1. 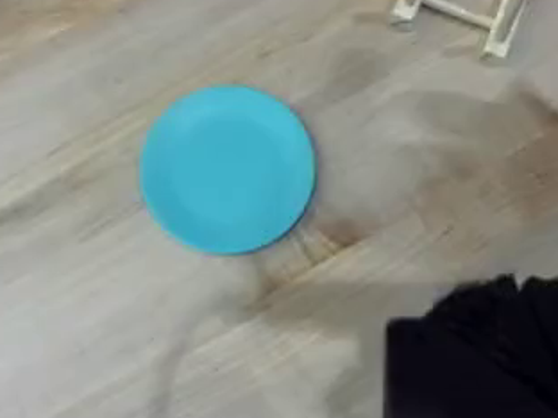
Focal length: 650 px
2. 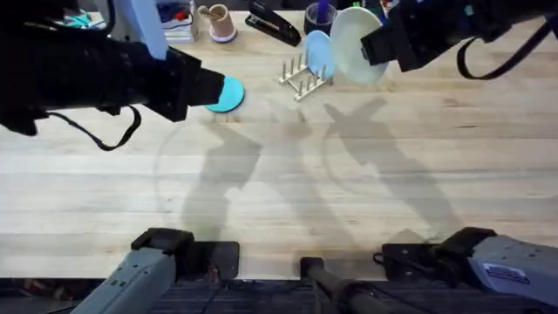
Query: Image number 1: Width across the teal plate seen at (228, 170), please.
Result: 11.7 cm.
